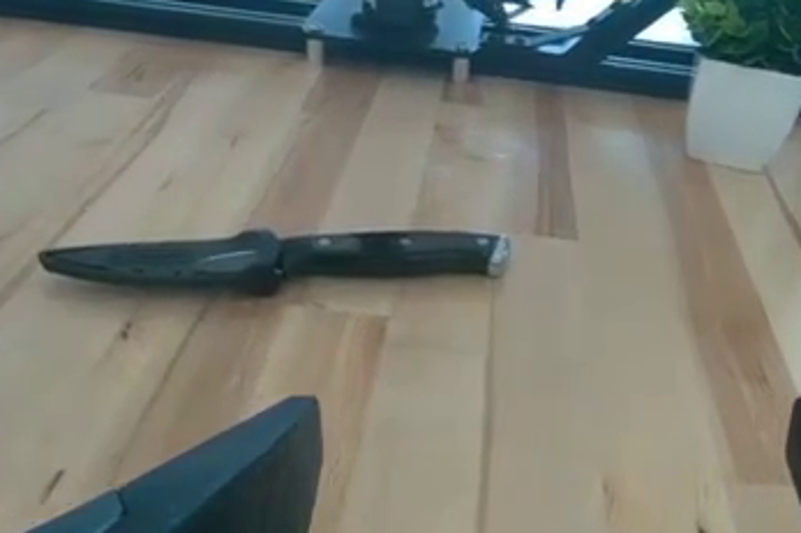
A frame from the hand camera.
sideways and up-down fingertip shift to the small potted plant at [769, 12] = 14.0 centimeters to the right, 6.5 centimeters up
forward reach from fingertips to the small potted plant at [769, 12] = 35.3 centimeters
